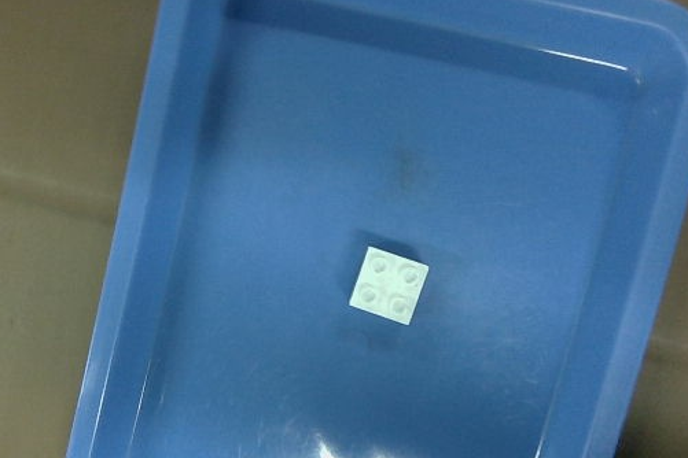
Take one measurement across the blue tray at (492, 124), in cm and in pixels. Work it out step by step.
Actual span ≈ 26.3 cm
Edge pixels: (117, 224), (648, 335)
Apparent span = √((648 − 117)² + (335 − 224)²) = 542 px
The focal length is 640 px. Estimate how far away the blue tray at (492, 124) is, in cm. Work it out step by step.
Depth = focal length × actual span / apparent span = 640 × 26.3 / 542 = 31.1 cm
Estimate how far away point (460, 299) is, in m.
0.34
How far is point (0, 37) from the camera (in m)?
0.35
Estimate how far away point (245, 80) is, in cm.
33.9
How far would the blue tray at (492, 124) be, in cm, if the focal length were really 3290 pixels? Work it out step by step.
Depth = focal length × actual span / apparent span = 3290 × 26.3 / 542 = 159.6 cm
